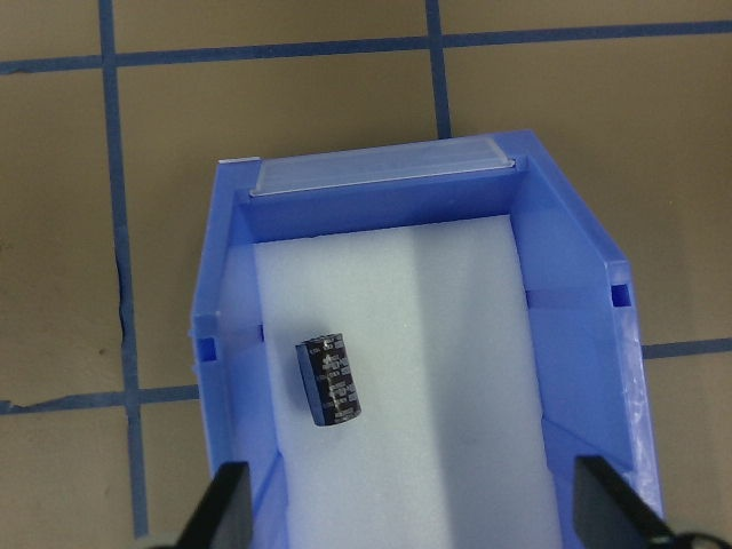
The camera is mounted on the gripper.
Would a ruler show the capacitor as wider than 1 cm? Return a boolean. True
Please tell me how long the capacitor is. About 5.5 cm
